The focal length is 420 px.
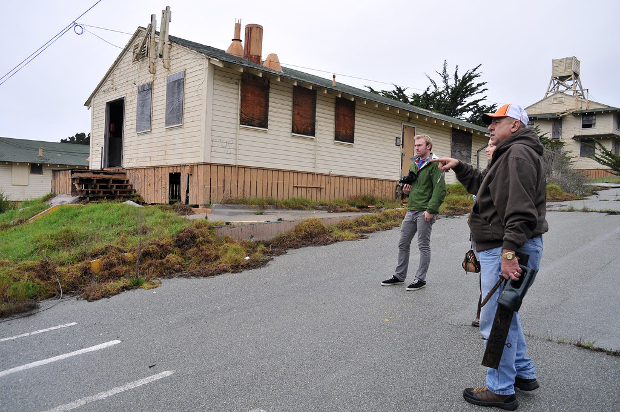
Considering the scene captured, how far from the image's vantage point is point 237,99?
11883 mm

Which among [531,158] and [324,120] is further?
[324,120]

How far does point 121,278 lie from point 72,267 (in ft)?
2.41

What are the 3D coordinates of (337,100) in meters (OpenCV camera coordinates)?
(0.94, -3.57, 14.38)

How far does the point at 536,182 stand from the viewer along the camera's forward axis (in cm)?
283

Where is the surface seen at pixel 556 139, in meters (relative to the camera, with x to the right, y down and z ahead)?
(21.57, -5.80, 36.94)

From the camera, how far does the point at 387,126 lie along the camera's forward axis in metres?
16.3

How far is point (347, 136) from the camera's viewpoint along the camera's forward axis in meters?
14.8

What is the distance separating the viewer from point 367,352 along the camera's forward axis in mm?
3775

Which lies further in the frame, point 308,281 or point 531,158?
point 308,281

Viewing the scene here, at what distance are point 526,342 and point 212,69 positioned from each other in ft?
32.9

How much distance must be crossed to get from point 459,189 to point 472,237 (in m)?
15.7

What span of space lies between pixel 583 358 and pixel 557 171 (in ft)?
58.9

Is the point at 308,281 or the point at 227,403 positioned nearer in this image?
the point at 227,403

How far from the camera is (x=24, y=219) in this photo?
1109 cm

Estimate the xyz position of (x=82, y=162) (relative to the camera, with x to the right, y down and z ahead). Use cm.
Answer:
(-1747, -333, 3247)

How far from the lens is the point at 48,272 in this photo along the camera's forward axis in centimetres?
607

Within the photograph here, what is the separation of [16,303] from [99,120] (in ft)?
42.1

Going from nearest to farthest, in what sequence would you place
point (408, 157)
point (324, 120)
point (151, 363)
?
point (151, 363)
point (324, 120)
point (408, 157)

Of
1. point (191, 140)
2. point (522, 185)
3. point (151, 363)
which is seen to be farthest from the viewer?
point (191, 140)

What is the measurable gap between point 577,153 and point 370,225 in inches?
1352

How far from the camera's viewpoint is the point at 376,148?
15969mm

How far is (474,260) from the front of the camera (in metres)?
3.66
